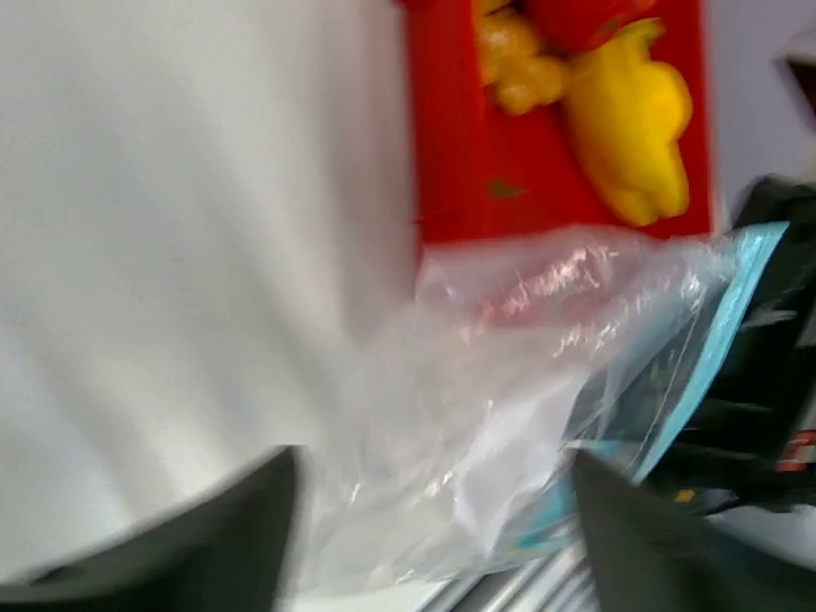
What distance is the yellow toy at (x=626, y=102) from the camera at? No need to be exact. Say it as you would aloud.
Answer: forty-six centimetres
What distance is the glossy red tomato from the camera at? No need to be exact. Say it as you would aloud.
Answer: forty-two centimetres
Sideways distance, fingertips to the yellow toy at (x=626, y=102)? No need to be exact. Say it as you would aloud.
Answer: right fourteen centimetres
Lateral offset, tool tip to the glossy red tomato? No need to be exact. Say it as you would aloud.
Answer: right nine centimetres
